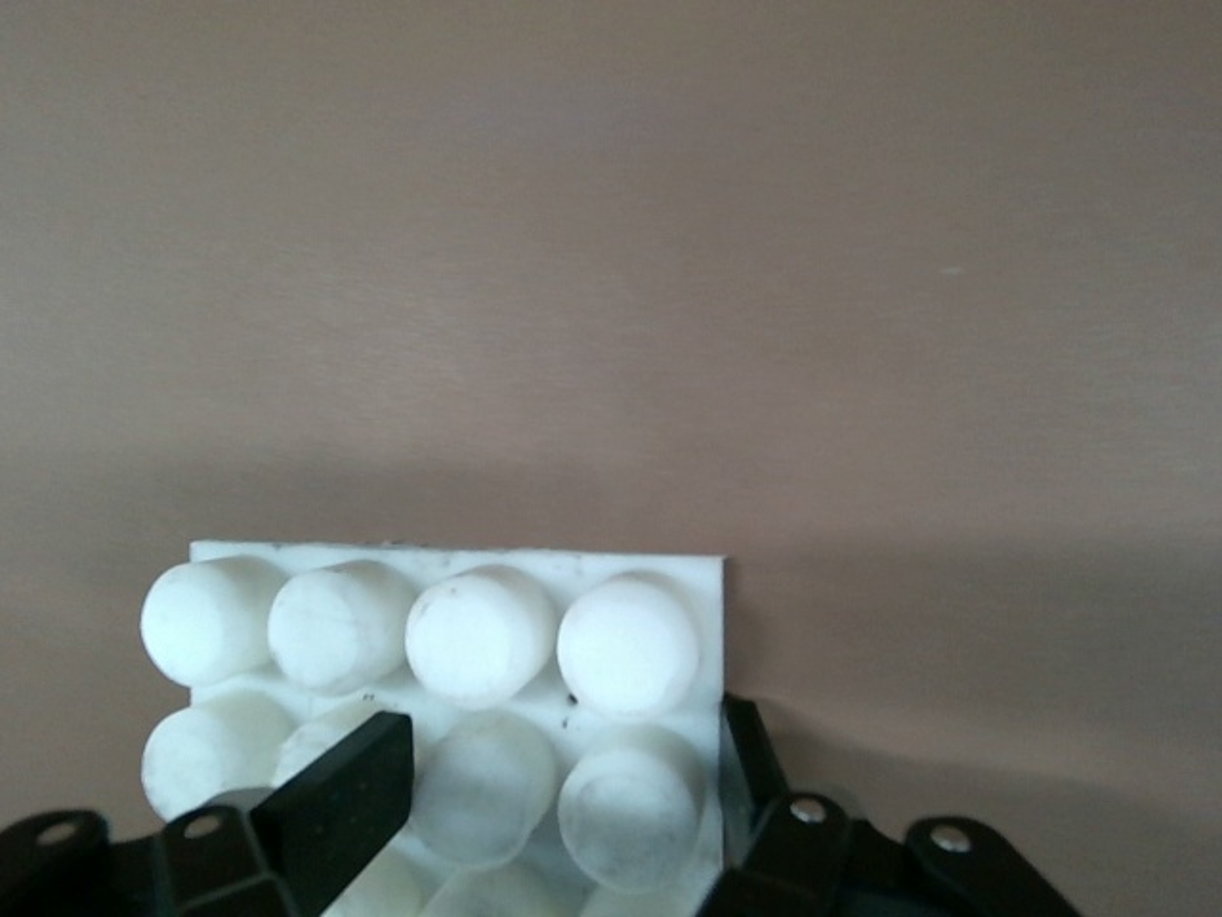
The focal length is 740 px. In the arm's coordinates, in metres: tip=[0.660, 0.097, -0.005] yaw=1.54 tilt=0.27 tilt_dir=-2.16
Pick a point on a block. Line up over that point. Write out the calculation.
Block: at (554, 677)
Going straight down, the gripper lands at: (567, 730)
Offset right in the picture ≈ 0.001 m
Offset up in the picture ≈ 0.015 m
Picture right, in the arm's axes = (cos(yaw), sin(yaw)) = (cos(1.54), sin(1.54)) = (0.031, 1.000)
Picture up, in the arm's axes = (-sin(yaw), cos(yaw)) = (-1.000, 0.031)
Move = offset right * picture right + offset up * picture up = 0.001 * (0.031, 1.000) + 0.015 * (-1.000, 0.031) = (-0.015, 0.001) m
Target = tip + move = (0.660, 0.097) + (-0.015, 0.001) = (0.645, 0.098) m
Length of the move = sqrt((-0.015)^2 + 0.001^2) = 0.015 m
Lined up to begin with (within 0.02 m)? 0.015 < 0.02, so yes
